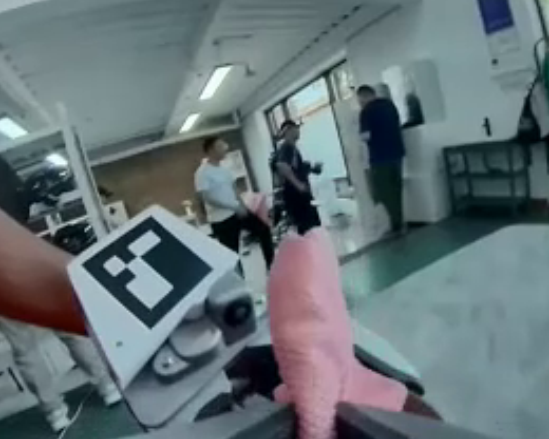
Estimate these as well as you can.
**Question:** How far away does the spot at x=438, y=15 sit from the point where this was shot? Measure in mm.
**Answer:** ~2701 millimetres

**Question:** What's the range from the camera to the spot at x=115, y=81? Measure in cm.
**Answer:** ~374.9 centimetres

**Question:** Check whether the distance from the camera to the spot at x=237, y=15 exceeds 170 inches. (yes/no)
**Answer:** No

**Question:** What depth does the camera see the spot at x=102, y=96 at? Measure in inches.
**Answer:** ~157.7 inches

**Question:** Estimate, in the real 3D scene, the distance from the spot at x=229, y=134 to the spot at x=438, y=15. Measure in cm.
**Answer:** ~365.0 centimetres

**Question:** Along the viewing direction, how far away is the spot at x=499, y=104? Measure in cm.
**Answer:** ~243.9 centimetres

